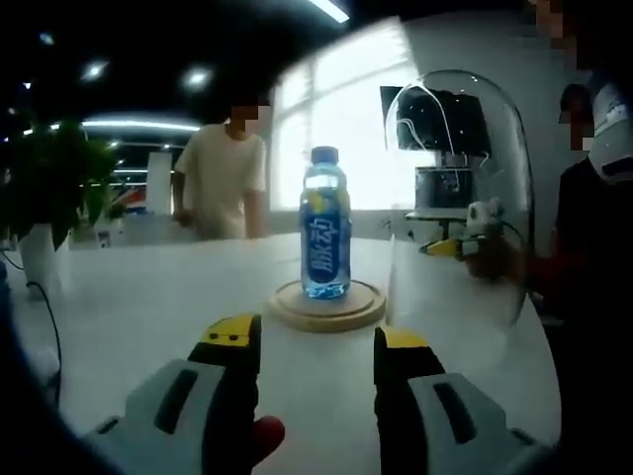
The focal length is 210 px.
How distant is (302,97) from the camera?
2080 millimetres

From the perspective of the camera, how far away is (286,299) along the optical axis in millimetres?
286

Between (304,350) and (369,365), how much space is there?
66 mm

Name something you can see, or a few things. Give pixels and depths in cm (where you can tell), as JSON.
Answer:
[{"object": "blue Mizone bottle", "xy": [325, 226], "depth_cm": 26.8}, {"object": "green plant", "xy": [49, 188]}, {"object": "clear glass dome cover", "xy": [460, 188]}, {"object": "beige shirt", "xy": [226, 178], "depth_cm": 106.7}]

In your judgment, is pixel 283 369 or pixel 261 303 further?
pixel 261 303

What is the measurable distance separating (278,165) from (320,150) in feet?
7.523

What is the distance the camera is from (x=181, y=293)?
304mm

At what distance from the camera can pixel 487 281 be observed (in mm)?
333

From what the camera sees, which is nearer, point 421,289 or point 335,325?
point 335,325

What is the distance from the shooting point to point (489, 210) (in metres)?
0.312

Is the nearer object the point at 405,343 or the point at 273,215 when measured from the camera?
the point at 405,343

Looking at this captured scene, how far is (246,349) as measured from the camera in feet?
0.241

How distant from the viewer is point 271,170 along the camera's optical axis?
8.232 feet

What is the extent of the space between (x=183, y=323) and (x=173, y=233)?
939 millimetres

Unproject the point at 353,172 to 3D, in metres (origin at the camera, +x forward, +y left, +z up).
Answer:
(1.684, -0.260, 0.484)

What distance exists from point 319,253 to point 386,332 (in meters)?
0.185

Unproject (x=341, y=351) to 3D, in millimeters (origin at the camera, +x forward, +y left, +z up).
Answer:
(184, -19, -120)

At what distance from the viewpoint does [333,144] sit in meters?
1.812
